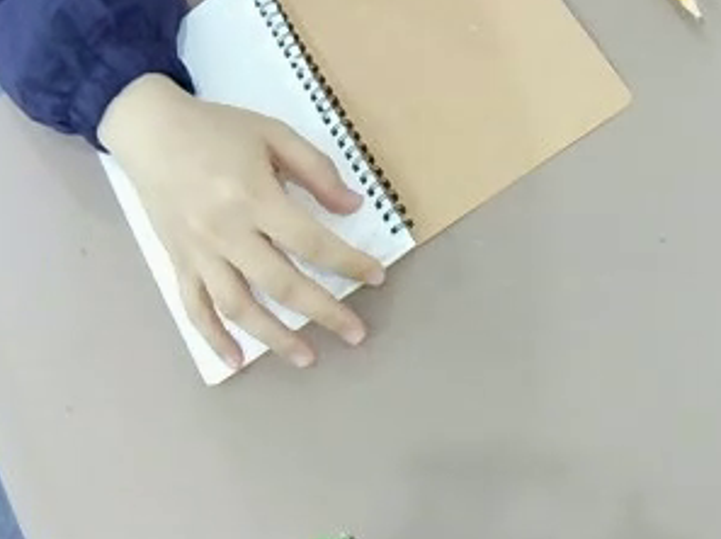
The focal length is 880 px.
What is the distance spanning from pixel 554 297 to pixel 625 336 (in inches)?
1.59

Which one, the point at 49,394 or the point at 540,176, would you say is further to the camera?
the point at 49,394

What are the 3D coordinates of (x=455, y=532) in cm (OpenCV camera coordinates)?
(4.5, 13.4, 43.1)

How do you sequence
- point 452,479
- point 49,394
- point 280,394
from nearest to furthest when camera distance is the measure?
1. point 452,479
2. point 280,394
3. point 49,394

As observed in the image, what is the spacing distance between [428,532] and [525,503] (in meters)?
0.05

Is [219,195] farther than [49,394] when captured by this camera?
No

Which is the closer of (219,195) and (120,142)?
(219,195)

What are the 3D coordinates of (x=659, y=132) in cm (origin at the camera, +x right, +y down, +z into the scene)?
(15.0, -7.0, 42.4)

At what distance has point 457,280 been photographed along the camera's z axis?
449 millimetres

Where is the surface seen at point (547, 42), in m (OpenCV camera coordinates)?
(0.097, -0.121, 0.450)

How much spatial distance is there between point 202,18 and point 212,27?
1.1cm

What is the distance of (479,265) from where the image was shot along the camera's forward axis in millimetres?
446

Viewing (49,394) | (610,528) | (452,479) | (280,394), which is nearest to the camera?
(610,528)

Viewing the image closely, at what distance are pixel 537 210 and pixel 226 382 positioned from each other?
19.5 cm

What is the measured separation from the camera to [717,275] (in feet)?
1.33

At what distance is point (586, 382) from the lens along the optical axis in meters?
0.42

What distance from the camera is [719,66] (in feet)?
1.37

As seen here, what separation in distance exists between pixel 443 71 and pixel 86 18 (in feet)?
0.65

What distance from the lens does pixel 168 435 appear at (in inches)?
19.48

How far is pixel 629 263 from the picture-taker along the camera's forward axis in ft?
1.38

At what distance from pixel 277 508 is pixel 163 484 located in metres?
0.07

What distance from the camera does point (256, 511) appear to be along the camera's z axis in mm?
470

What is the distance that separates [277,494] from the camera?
46.7cm
